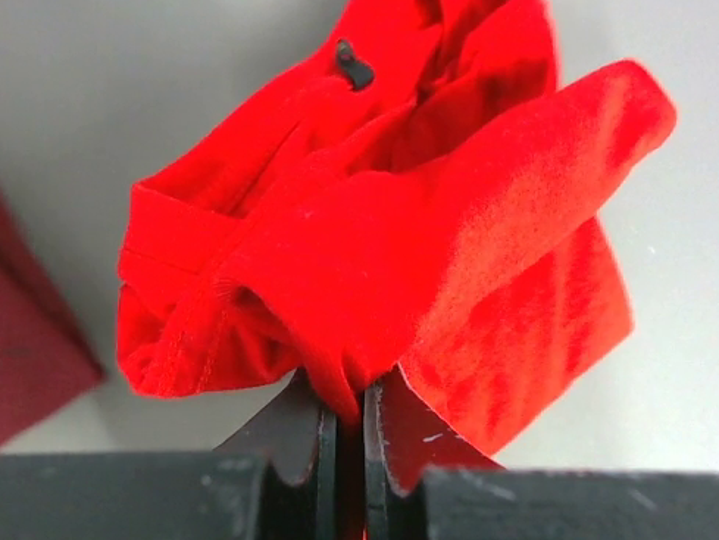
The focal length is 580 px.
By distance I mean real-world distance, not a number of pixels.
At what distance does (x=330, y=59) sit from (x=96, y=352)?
0.536ft

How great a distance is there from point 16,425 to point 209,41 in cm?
17.6

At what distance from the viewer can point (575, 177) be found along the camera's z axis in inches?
7.00

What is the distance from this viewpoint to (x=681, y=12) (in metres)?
0.294

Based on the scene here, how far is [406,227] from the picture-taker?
13.5 cm

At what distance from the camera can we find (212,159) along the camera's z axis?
0.646 ft

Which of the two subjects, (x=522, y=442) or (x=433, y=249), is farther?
(x=522, y=442)

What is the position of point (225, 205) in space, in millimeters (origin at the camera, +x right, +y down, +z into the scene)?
(-46, -22, 197)

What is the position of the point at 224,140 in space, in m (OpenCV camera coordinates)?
(-0.047, -0.045, 0.199)

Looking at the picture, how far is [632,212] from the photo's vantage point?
30.7cm

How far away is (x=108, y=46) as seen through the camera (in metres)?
0.237

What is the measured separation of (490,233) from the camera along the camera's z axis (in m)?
0.150

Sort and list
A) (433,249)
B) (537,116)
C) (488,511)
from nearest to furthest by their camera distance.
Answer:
(488,511) → (433,249) → (537,116)

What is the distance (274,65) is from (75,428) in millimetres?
187

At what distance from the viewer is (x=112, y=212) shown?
0.811 feet

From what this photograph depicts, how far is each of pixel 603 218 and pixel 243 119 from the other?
0.198 metres

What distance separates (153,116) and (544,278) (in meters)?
0.176

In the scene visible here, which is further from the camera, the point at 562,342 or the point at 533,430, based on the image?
the point at 533,430

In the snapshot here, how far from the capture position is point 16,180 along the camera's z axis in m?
0.236

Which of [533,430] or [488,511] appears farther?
[533,430]

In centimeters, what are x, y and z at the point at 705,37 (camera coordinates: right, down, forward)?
(17.9, -12.0, 30.0)

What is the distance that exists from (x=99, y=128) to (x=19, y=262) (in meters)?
0.065

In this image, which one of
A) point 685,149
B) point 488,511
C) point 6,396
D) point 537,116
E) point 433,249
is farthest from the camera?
point 685,149
